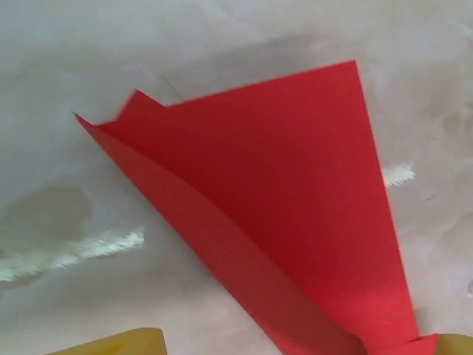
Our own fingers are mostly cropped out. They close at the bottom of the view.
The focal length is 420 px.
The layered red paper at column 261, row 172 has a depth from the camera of 5.6 inches.
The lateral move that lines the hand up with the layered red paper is 0.5 inches to the left.
